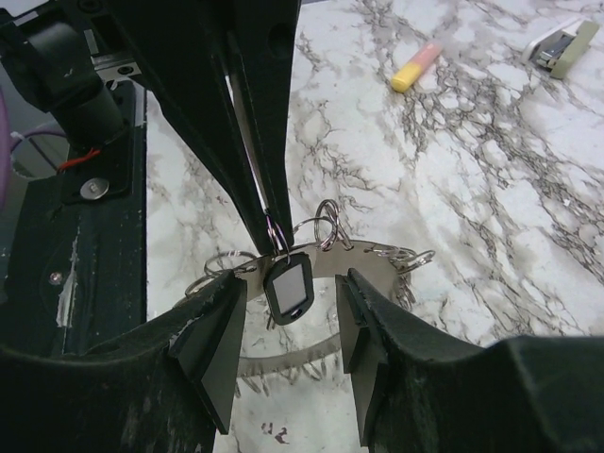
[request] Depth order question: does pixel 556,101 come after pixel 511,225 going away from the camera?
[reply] yes
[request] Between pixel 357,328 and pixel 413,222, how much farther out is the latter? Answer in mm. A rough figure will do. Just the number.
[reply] 242
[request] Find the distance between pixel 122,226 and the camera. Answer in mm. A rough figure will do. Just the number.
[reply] 362
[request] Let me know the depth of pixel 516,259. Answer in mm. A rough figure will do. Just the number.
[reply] 318
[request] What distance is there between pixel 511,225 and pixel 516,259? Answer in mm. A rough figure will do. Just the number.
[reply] 36
